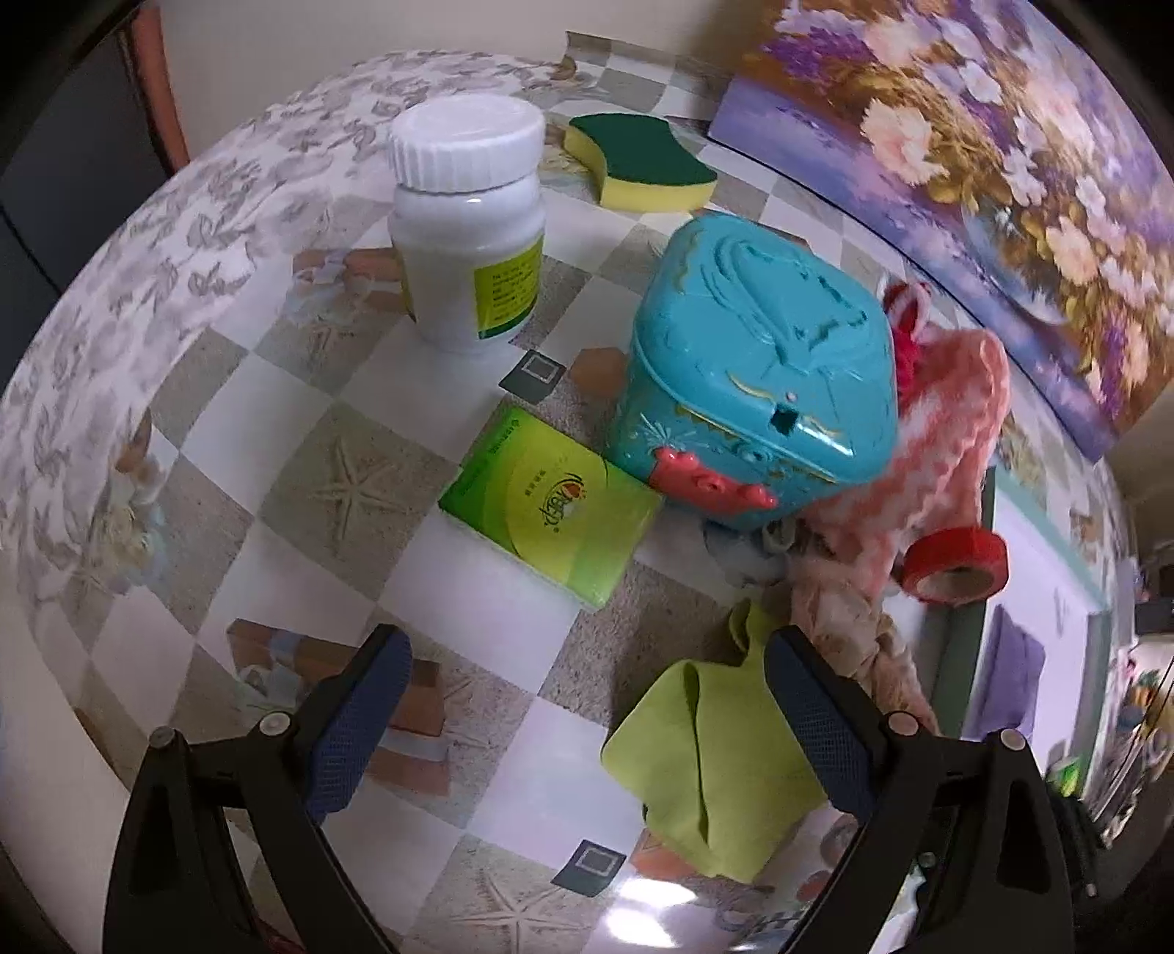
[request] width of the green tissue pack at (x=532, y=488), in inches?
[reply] approx. 1.7 in
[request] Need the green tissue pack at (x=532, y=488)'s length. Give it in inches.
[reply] approx. 2.5 in
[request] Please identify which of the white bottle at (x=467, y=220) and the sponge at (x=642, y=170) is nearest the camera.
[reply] the white bottle
